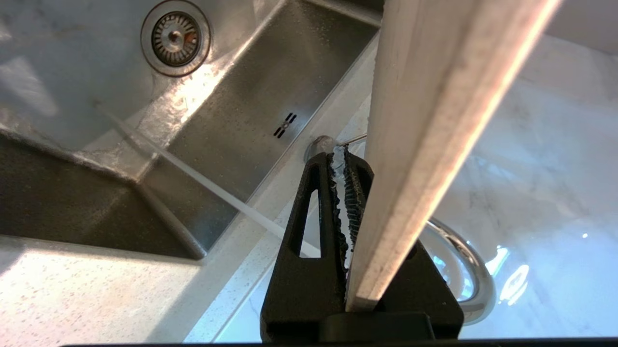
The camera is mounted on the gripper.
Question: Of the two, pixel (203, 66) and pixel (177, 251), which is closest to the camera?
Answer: pixel (177, 251)

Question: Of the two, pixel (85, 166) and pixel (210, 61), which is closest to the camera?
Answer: pixel (85, 166)

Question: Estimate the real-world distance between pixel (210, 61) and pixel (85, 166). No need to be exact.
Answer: 25 centimetres

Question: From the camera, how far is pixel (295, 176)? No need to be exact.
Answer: 54 centimetres

